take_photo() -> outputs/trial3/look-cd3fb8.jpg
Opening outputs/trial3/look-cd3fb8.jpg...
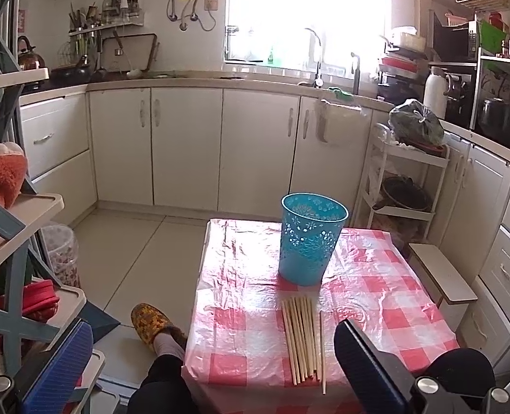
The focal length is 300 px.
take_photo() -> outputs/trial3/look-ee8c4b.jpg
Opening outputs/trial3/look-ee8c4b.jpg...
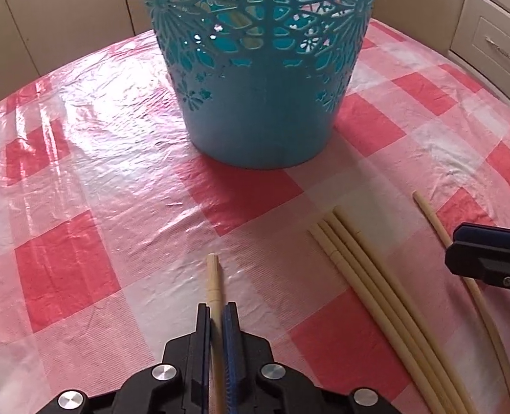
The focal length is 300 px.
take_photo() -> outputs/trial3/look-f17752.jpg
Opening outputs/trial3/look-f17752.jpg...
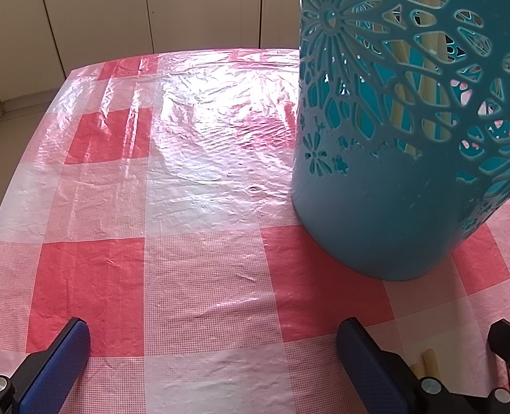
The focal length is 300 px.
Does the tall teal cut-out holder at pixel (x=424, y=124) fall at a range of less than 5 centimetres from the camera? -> no
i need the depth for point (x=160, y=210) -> 14.5 centimetres or so.
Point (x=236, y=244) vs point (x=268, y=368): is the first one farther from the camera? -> yes
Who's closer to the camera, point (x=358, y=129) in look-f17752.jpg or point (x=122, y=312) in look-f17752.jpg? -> I'd say point (x=358, y=129) in look-f17752.jpg.
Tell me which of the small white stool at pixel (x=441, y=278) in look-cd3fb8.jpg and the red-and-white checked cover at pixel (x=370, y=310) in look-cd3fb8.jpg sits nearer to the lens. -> The red-and-white checked cover is closer.
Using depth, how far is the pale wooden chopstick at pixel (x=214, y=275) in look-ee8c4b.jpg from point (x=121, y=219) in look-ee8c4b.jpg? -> The distance is about 6.2 centimetres.
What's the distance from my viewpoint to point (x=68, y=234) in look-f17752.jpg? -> The depth is 12.8 centimetres.
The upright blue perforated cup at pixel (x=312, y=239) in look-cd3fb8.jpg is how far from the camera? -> Roughly 55.8 centimetres from the viewpoint.
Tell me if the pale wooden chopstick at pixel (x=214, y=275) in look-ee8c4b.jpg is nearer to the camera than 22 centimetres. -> yes
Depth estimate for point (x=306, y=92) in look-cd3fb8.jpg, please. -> The camera is 137.4 centimetres from point (x=306, y=92) in look-cd3fb8.jpg.
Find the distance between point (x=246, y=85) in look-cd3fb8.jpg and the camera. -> 137.8 centimetres.
